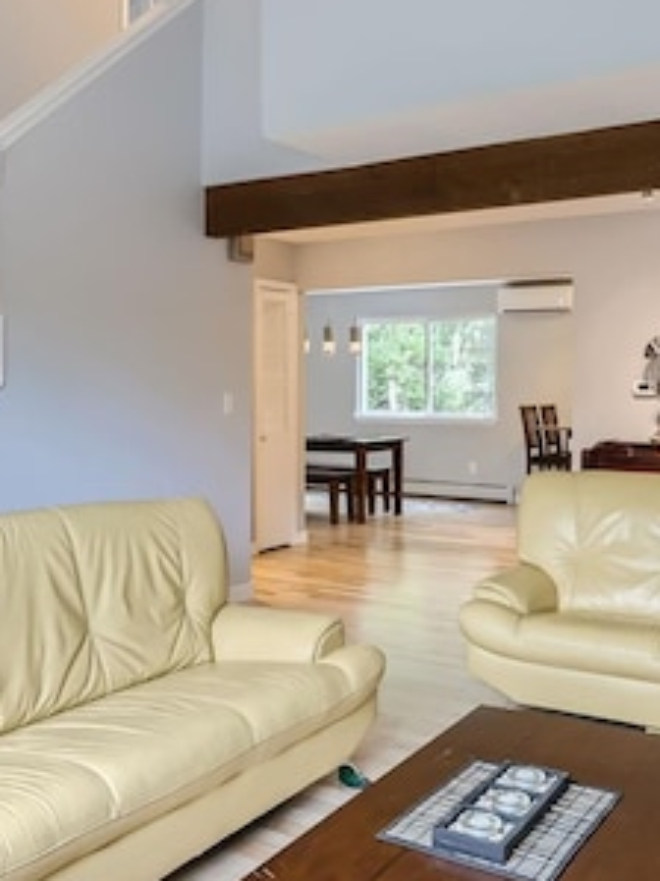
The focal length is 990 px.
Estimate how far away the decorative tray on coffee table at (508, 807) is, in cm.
189.6
